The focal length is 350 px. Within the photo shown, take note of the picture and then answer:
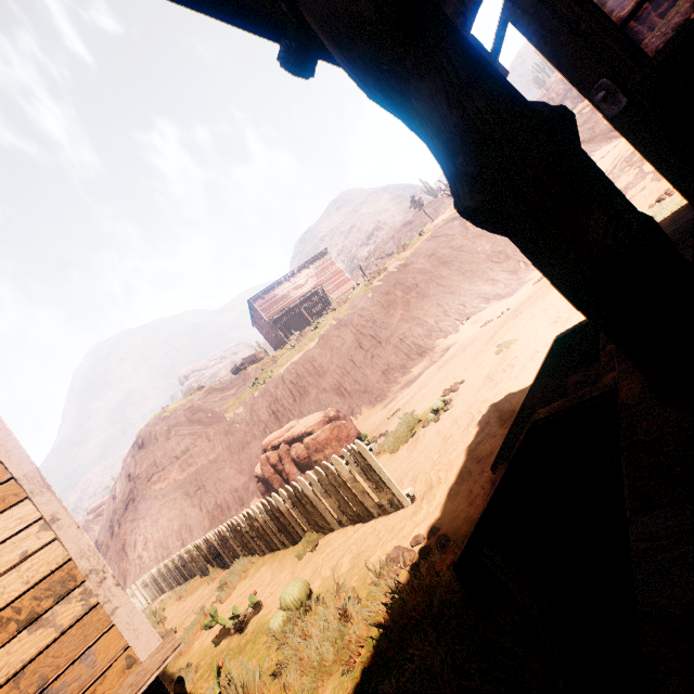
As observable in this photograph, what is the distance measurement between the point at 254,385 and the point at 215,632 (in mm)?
15266

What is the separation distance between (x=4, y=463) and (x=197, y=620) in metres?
5.39

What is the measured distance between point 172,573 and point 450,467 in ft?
40.5

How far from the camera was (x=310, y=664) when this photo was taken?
2975mm

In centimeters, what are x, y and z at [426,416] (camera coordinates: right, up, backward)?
(159, -139, -691)

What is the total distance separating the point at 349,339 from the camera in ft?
58.6

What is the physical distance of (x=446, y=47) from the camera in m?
1.01

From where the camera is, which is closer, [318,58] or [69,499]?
[318,58]

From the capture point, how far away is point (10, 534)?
2.79m

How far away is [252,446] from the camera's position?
1731 centimetres

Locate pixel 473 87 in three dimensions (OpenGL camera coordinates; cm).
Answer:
(36, 75, -100)

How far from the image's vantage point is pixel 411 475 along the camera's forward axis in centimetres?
525

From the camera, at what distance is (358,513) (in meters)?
5.04

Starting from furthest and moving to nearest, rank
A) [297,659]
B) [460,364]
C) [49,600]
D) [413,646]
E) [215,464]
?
1. [215,464]
2. [460,364]
3. [297,659]
4. [49,600]
5. [413,646]

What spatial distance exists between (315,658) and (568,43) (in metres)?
5.13

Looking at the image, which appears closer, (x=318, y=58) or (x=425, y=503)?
(x=318, y=58)

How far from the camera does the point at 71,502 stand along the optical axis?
2825 inches

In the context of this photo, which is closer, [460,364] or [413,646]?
[413,646]

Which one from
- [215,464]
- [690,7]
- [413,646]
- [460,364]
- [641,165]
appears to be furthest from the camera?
[690,7]

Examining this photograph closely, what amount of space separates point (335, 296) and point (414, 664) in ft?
116

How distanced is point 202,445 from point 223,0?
19.4 meters

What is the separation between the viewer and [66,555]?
2900 mm

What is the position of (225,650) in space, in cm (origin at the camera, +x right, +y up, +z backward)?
(-162, -403, -462)
